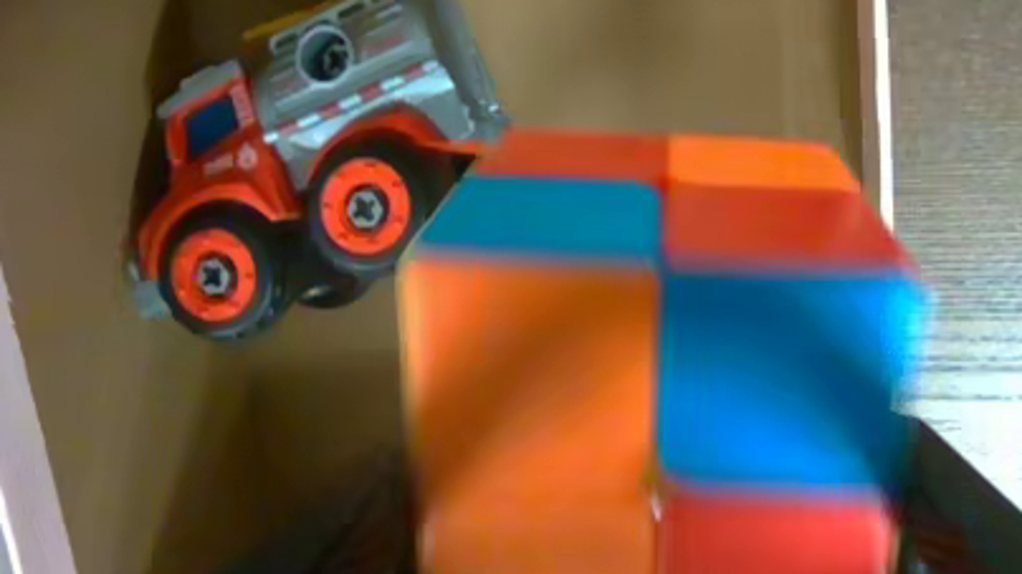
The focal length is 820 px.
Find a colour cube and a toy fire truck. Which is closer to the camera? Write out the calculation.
Colour cube: at (669, 299), depth ≈ 7.2 cm
Toy fire truck: at (320, 147), depth ≈ 20.0 cm
Comparison: 7.2 < 20.0
Closer to the camera: colour cube
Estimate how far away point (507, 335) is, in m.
0.073
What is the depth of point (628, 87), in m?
0.250
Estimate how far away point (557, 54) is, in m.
0.248
